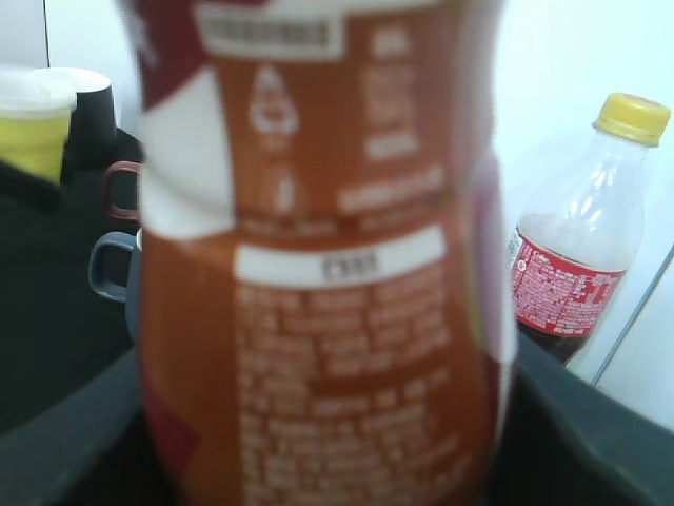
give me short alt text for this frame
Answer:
Blurry brown container blocking cups and a bottle
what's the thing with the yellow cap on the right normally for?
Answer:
Holding a drink
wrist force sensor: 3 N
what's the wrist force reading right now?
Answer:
The wrist force sensor reads 3 N.
Depth reading at the white wall seen at (x=569, y=52) in meters? No need to be exact. Number only.
Answer:
0.35
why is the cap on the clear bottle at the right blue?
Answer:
It isn't blue, the cap on that bottle is yellow.
